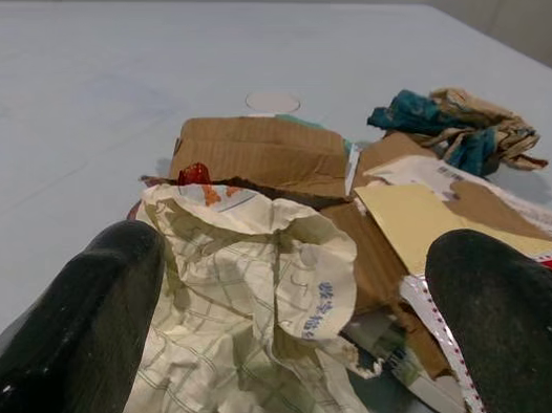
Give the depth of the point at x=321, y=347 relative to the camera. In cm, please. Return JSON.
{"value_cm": 13.7}

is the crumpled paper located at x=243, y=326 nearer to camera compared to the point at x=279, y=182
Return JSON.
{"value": true}

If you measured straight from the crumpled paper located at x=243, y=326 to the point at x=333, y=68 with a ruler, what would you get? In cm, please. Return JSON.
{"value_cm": 37.2}

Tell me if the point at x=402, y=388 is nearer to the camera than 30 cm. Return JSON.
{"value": true}

